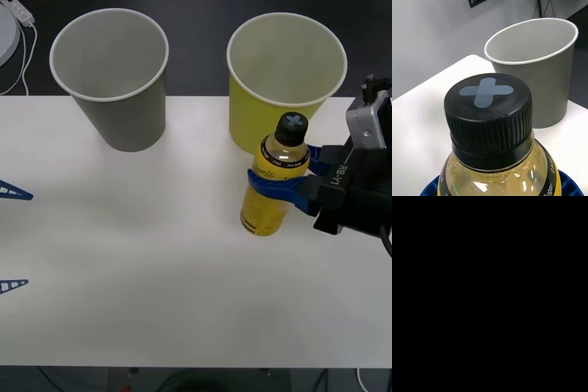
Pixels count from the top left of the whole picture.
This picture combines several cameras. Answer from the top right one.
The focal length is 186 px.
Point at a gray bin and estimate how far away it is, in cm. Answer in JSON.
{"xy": [537, 66], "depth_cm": 35.1}
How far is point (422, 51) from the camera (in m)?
1.612
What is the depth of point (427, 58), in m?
1.666
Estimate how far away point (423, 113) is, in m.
0.709
